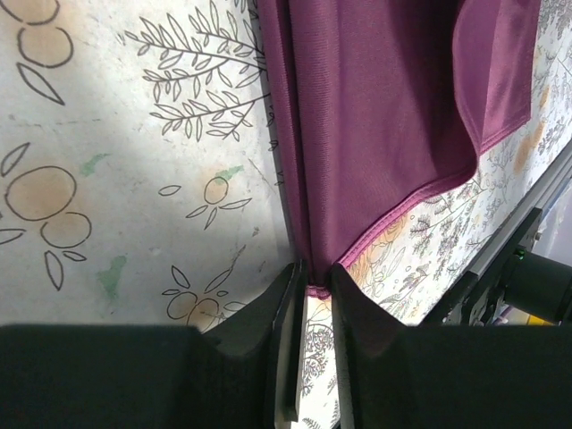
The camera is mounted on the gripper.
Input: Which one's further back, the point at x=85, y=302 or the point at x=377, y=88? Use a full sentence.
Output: When the point at x=85, y=302 and the point at x=377, y=88 are compared by camera distance, the farther is the point at x=377, y=88.
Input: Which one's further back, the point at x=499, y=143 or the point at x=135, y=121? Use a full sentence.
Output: When the point at x=499, y=143 and the point at x=135, y=121 are compared by camera distance, the farther is the point at x=499, y=143.
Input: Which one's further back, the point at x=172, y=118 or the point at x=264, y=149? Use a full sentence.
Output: When the point at x=172, y=118 and the point at x=264, y=149 are compared by camera distance, the farther is the point at x=264, y=149.
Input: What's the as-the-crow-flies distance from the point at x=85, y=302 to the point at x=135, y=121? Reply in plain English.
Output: Straight-line distance, the point at x=85, y=302 to the point at x=135, y=121: 4.6 centimetres.
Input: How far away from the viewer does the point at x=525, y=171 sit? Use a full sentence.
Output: Along the camera's viewing axis, the point at x=525, y=171 is 36.5 centimetres out.
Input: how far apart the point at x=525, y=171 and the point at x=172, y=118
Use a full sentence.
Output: The 3D distance between the point at x=525, y=171 and the point at x=172, y=118 comes to 37.9 centimetres.
